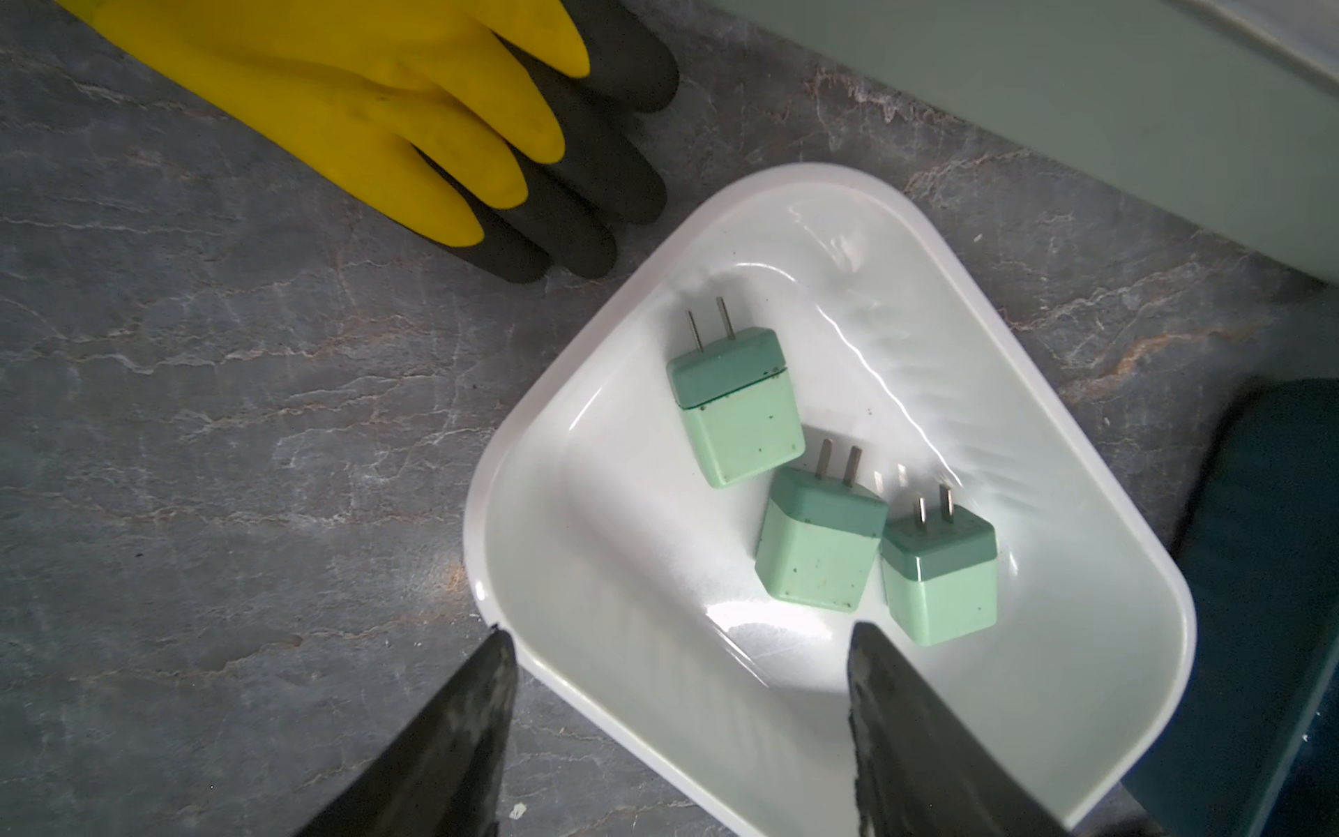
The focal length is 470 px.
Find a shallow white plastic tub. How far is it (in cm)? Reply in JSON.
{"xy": [607, 547], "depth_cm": 19.4}
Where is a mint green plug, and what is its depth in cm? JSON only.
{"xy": [941, 550], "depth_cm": 19.0}
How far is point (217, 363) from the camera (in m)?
0.168
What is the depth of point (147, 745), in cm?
18.6
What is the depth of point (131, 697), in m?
0.182
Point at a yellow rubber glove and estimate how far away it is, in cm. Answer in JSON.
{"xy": [360, 82], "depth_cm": 14.4}
